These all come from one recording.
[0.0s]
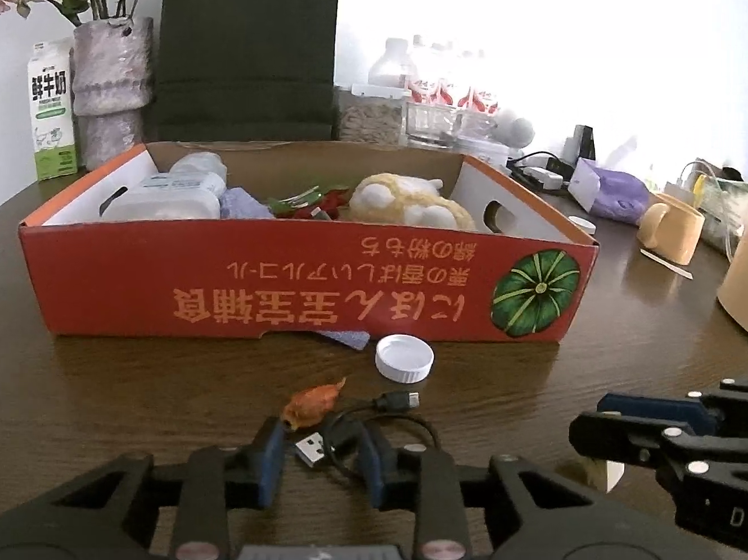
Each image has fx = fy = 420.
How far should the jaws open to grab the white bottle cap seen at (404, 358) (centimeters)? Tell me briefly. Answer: Probably around 3.0 centimetres.
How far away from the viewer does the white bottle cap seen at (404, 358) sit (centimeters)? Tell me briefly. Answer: Maybe 21.4 centimetres.
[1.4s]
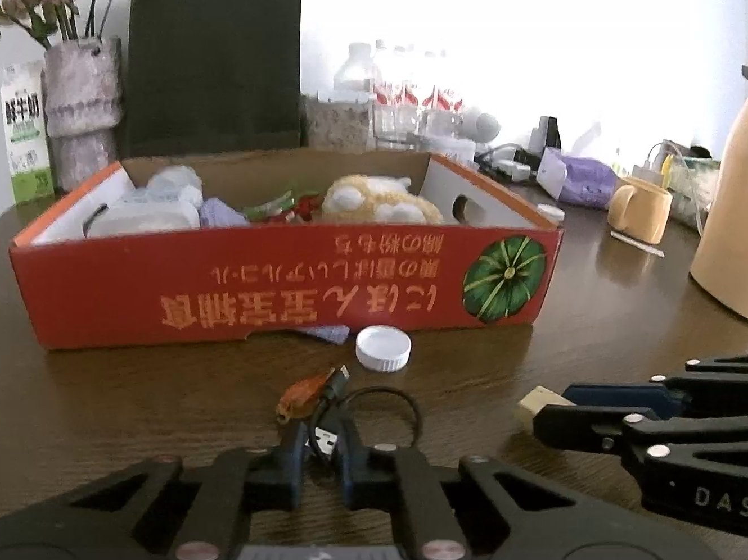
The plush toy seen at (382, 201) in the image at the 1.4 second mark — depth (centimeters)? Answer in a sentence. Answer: I'd estimate 31.7 centimetres.
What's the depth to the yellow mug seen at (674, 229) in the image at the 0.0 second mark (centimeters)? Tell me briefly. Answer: Maybe 40.9 centimetres.
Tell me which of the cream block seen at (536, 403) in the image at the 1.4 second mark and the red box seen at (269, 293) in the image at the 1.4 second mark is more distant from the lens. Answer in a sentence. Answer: The more distant is the red box.
